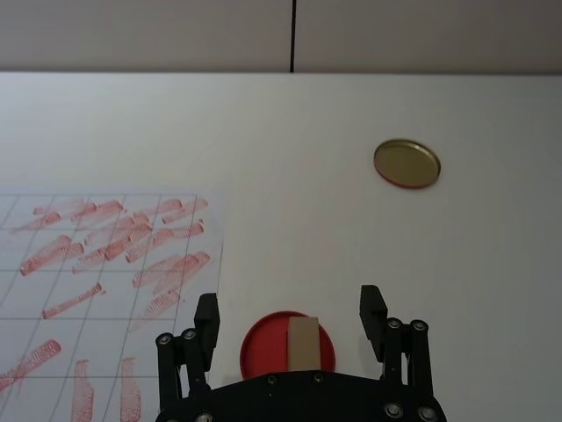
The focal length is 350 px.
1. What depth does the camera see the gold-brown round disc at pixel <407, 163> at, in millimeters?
340 mm
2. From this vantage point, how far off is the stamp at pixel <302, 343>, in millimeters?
218 mm
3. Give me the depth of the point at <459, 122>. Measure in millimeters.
378 mm
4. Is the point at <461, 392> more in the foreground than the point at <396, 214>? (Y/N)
Y
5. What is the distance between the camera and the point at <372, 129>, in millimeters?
369 mm
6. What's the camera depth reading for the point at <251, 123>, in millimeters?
370 mm
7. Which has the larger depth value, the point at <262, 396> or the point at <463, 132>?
the point at <463, 132>
